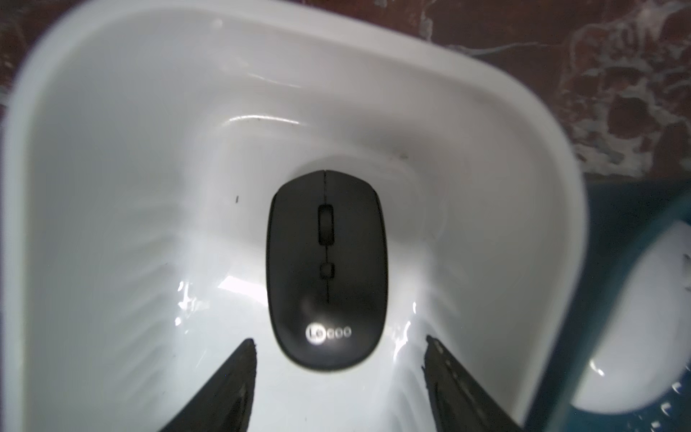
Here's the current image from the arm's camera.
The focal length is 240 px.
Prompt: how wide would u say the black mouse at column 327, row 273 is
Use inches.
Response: 2.0in.

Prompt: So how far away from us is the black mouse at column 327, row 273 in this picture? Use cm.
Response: 10.2cm.

